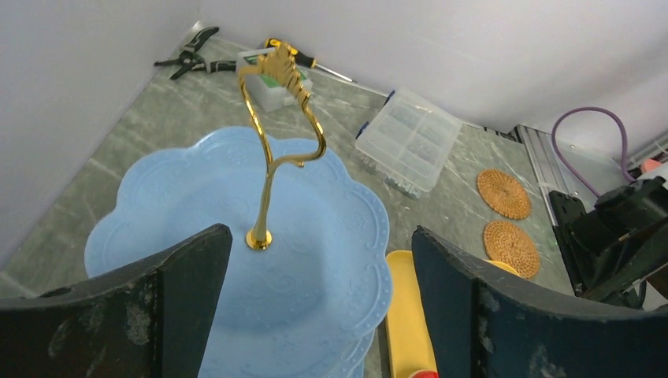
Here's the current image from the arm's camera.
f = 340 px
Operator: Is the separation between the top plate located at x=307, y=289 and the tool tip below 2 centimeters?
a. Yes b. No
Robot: b
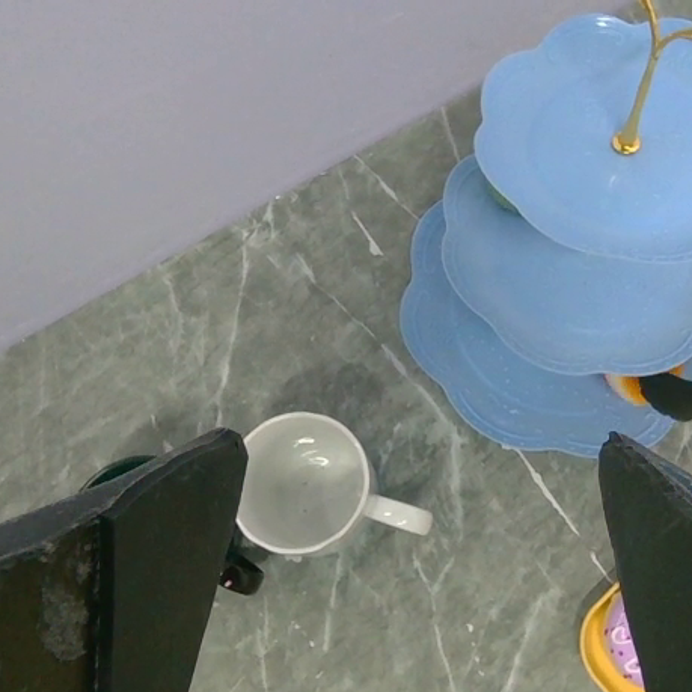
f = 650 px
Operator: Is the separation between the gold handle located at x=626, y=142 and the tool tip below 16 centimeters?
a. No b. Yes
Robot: a
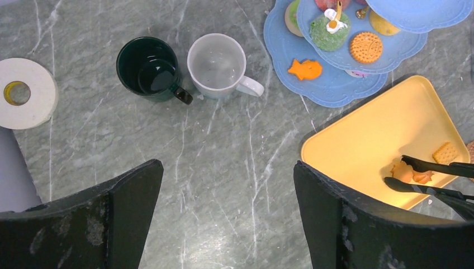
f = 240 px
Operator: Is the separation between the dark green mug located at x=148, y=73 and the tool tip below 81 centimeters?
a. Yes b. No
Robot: a
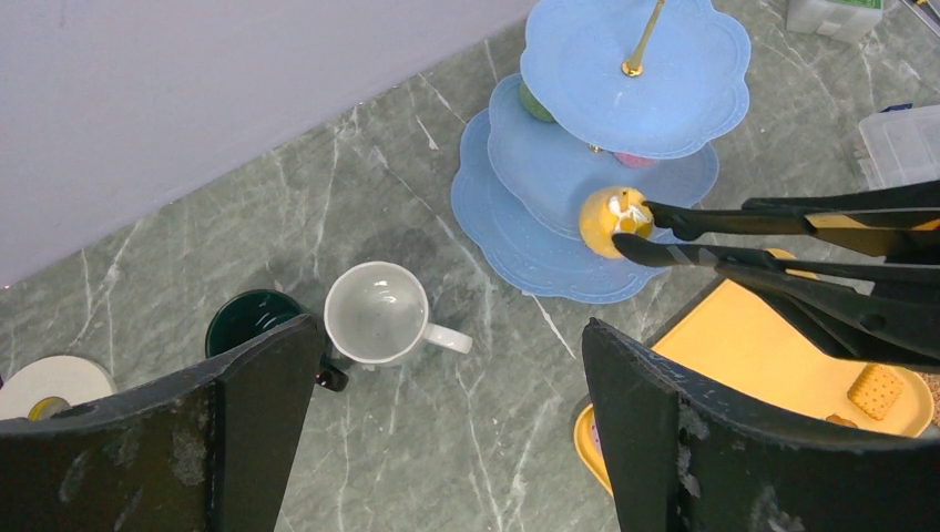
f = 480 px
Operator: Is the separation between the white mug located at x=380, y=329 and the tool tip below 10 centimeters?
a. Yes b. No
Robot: b
